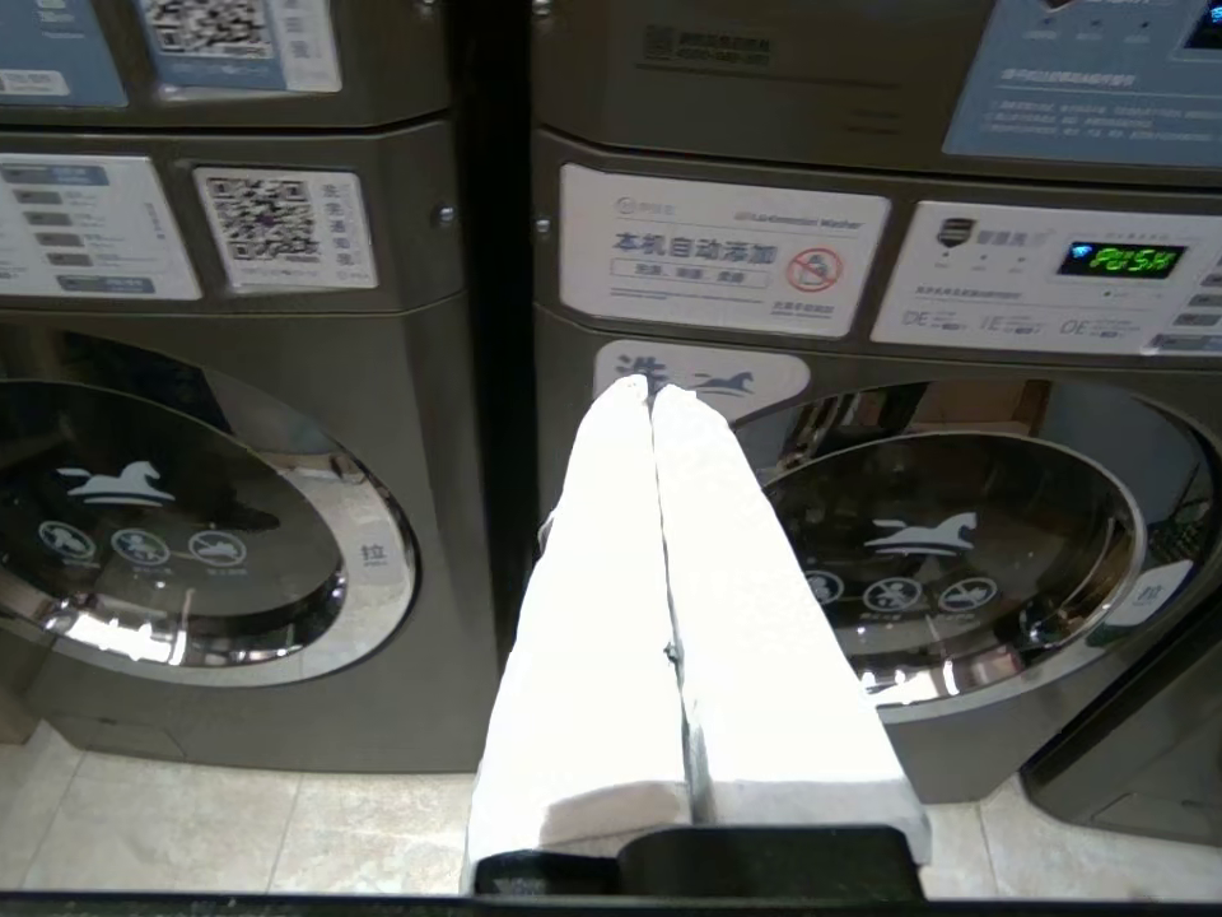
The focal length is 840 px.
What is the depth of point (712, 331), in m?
0.565
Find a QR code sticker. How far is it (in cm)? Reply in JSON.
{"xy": [264, 205], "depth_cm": 51.7}
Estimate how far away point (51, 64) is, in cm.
44.6
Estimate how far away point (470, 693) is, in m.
1.024
